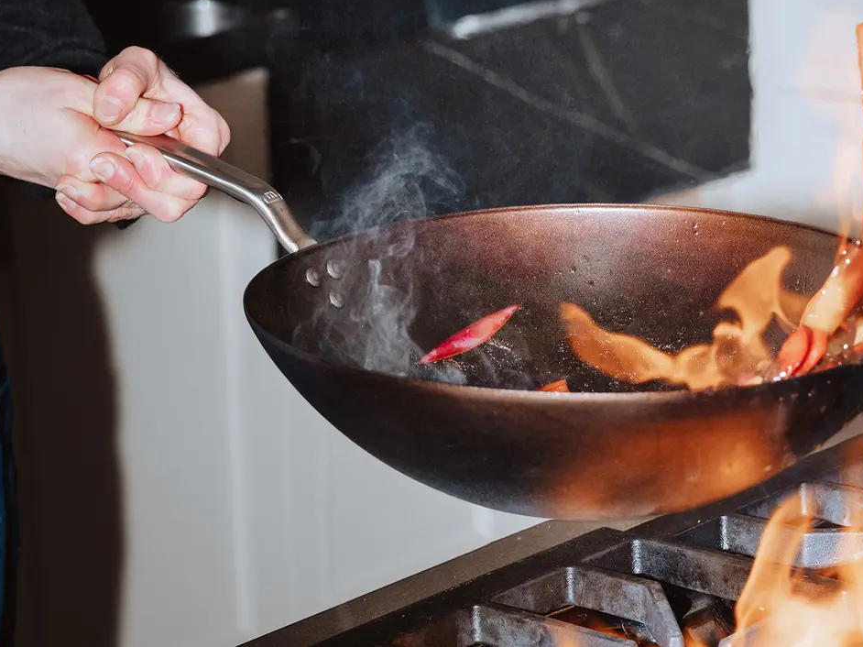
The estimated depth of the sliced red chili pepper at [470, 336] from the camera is 1035 millimetres.
